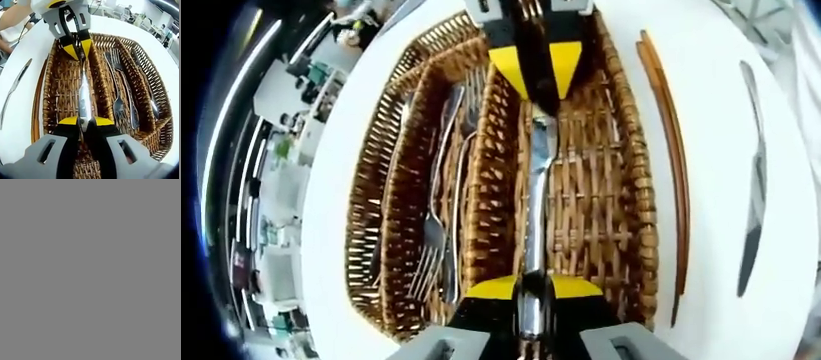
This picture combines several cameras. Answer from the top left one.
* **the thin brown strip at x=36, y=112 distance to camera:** 11 cm
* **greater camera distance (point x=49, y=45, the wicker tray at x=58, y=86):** Point x=49, y=45
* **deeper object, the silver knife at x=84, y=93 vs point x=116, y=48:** Point x=116, y=48
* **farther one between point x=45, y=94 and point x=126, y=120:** Point x=126, y=120
